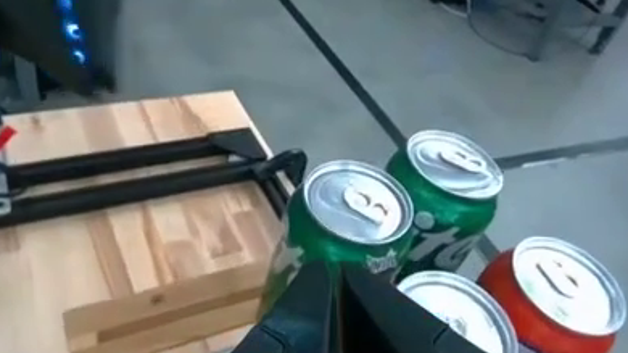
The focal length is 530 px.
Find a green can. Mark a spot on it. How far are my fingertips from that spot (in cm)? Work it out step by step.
Where the fingertips would meet: pixel (343, 287), depth ≈ 10.9 cm
Green can: pixel (350, 205), depth ≈ 24.8 cm
Forward = object depth - fingertip depth = 24.8 - 10.9 = 13.9 cm
Right of the fingertips ≈ 1.6 cm
Down from the fingertips ≈ -1.5 cm
Total distance = √(forward² + right² + down²) = √(13.9² + 1.6² + (-1.5)²) = 14.1 cm
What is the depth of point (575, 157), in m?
2.334
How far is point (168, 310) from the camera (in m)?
0.327
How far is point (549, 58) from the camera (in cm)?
298.2
